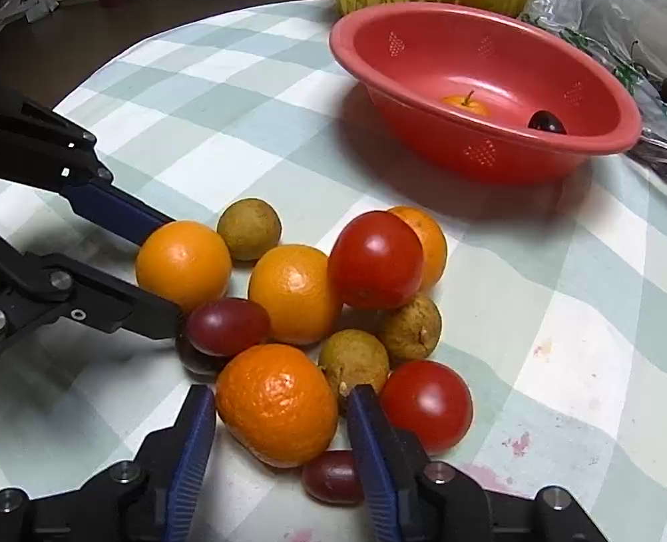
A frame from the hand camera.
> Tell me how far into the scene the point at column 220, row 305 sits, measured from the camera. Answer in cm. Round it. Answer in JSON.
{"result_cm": 13}
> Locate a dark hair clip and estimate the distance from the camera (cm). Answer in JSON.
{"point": null, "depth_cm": null}
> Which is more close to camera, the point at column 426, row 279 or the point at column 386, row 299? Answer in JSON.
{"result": "point at column 386, row 299"}
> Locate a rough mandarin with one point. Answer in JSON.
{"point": [278, 402]}
